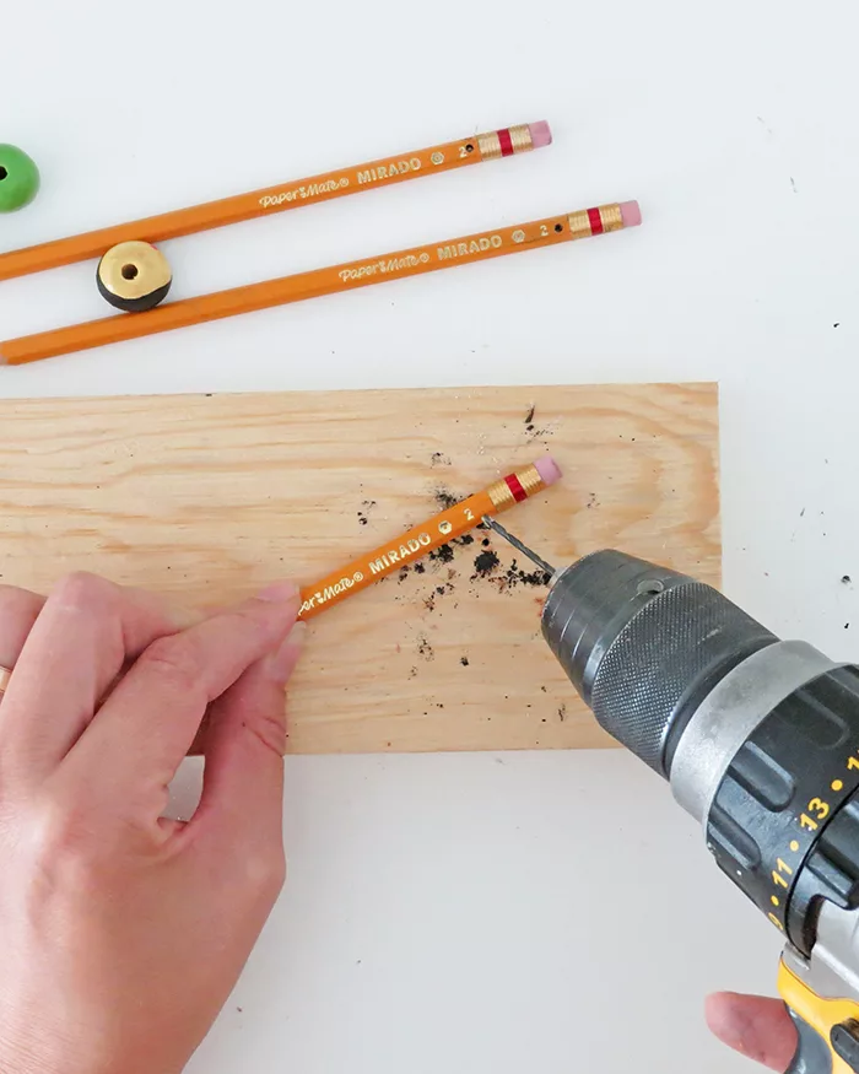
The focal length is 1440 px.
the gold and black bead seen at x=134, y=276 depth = 41.3 centimetres
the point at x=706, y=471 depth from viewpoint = 39.9 centimetres
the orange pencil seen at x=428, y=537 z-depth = 39.3 centimetres
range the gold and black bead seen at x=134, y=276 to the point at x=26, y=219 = 4.1 centimetres
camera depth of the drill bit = 38.9 centimetres
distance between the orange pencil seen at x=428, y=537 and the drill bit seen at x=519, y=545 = 2.5 centimetres
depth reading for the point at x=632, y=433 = 39.9 centimetres
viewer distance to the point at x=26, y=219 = 42.5 centimetres
